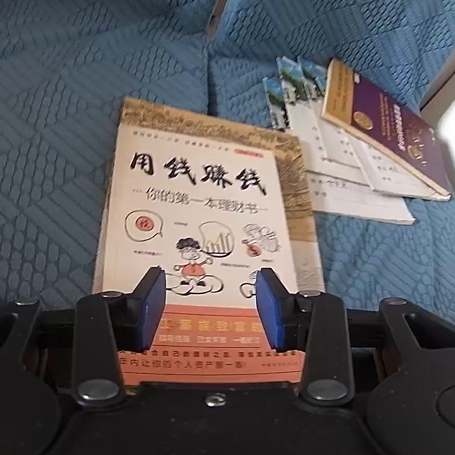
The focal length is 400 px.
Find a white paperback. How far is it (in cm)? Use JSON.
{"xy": [195, 207], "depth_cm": 32.5}
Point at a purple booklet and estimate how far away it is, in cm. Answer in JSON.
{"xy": [357, 106], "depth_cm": 51.8}
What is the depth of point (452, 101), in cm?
64.9
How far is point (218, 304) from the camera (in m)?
0.280
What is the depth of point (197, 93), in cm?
44.9
